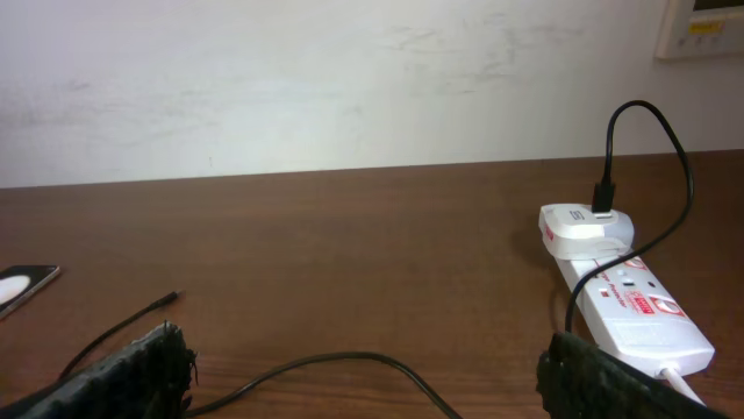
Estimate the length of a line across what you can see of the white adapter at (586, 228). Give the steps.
Real size: about 5.0 cm
Edges: (586, 205), (586, 258)
Size in pixels = 258 - 205 = 53 px
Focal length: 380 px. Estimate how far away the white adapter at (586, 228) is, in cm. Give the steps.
Depth = focal length * real size / size in pixels = 380 * 5.0 / 53 = 35.8 cm
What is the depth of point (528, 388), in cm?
26.2
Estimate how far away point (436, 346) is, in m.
0.302
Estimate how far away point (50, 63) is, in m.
0.598
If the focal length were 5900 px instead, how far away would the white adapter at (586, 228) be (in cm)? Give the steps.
Depth = focal length * real size / size in pixels = 5900 * 5.0 / 53 = 556.6 cm
